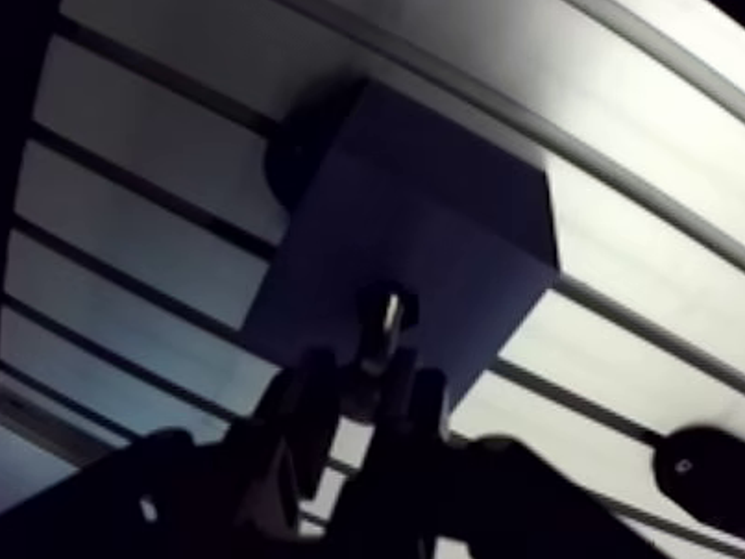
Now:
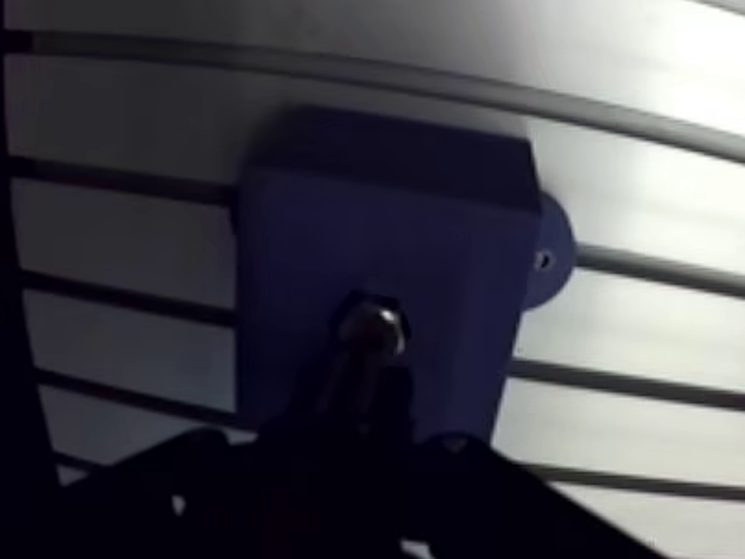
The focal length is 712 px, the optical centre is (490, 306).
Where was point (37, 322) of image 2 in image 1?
[30, 174]
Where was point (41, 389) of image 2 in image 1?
[13, 233]
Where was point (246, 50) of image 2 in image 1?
[325, 4]
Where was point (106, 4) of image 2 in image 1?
out of view
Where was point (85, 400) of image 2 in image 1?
[54, 257]
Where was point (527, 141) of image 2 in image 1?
[544, 174]
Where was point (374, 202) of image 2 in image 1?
[423, 209]
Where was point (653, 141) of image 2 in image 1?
[638, 203]
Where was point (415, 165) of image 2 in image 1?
[457, 180]
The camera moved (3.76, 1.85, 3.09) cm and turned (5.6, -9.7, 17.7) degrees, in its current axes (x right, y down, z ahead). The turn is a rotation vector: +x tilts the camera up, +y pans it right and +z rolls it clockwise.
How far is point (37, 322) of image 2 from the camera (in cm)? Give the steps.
Same point in image 1: (30, 174)
Lens distortion: too large to triangulate
Depth by eye: about 26.2 cm
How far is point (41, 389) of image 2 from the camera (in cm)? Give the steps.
Same point in image 1: (13, 233)
Lens distortion: too large to triangulate
Depth by eye: about 27.9 cm
